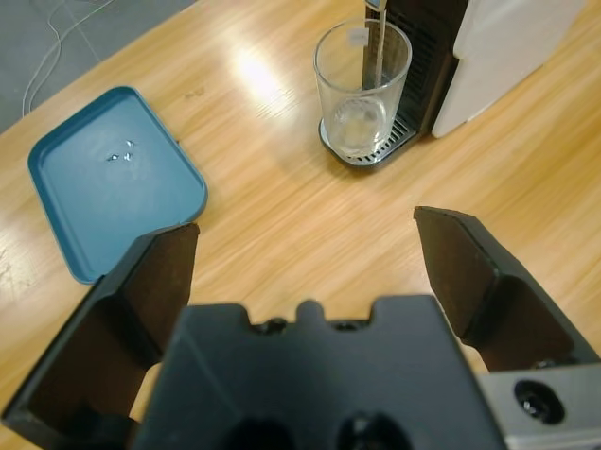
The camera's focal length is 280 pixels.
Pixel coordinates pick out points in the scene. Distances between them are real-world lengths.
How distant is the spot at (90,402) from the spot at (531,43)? 376 millimeters
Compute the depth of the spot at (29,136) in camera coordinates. 401 millimeters
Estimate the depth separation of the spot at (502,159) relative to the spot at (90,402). 220 millimeters
